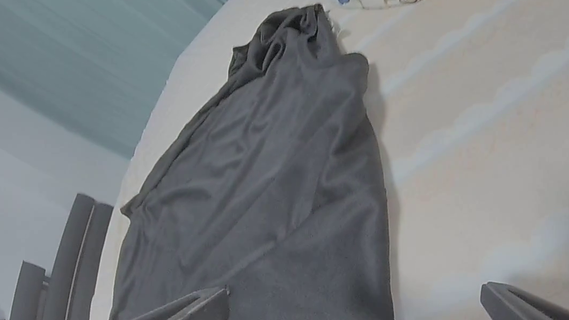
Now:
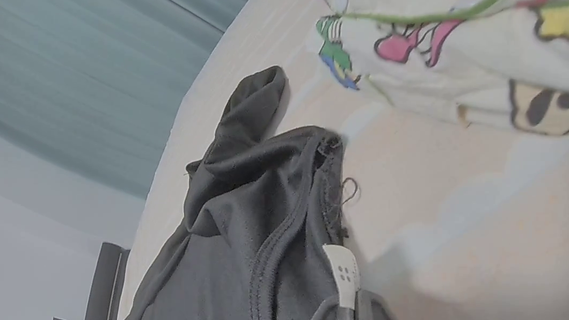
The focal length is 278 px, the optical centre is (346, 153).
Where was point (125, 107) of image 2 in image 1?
[119, 64]
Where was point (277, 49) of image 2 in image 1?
[295, 0]
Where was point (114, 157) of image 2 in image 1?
[100, 113]
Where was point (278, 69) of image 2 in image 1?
[299, 7]
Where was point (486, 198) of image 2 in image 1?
[390, 23]
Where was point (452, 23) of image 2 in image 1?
out of view
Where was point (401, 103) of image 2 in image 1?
[365, 3]
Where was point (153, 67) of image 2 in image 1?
[152, 28]
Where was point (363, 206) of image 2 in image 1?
[347, 40]
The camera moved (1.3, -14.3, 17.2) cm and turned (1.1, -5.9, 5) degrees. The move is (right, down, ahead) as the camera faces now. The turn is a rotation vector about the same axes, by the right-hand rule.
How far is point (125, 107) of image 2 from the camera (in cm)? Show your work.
Match in image 1: (119, 64)
Lens distortion: too large to triangulate
Estimated depth: about 151.5 cm
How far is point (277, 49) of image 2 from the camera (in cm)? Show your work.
Match in image 1: (295, 0)
Lens distortion: too large to triangulate
Estimated depth: about 31.9 cm
